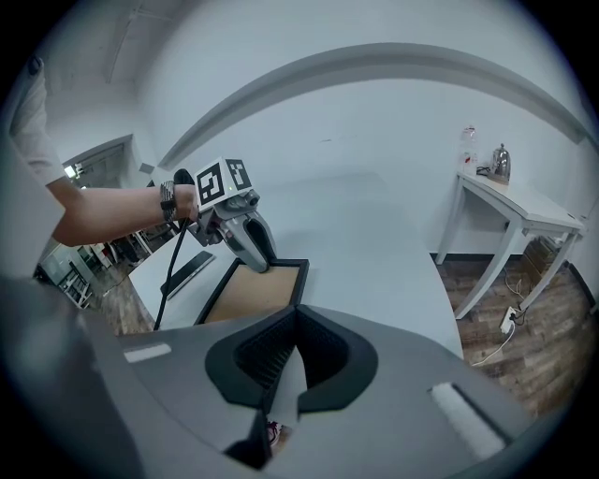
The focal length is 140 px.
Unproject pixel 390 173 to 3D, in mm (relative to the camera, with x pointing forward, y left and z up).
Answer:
(619, -467, 329)

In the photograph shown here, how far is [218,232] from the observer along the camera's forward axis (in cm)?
22.9

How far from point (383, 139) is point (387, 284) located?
26.76 inches

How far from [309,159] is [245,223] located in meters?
0.628

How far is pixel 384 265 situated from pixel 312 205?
12.50 inches

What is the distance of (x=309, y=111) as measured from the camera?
0.553m

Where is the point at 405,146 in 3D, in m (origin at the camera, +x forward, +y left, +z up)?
(0.513, -0.505, 0.436)

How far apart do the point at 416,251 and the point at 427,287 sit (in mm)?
85

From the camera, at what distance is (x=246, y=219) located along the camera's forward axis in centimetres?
23.7

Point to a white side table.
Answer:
(511,202)

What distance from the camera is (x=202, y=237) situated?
229 millimetres

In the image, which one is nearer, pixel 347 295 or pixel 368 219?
pixel 347 295

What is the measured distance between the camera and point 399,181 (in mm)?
626

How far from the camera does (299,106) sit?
547mm

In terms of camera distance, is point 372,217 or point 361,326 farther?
point 372,217

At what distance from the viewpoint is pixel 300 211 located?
465 mm

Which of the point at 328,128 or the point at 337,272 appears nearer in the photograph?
the point at 337,272

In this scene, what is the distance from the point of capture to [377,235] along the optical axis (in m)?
0.298
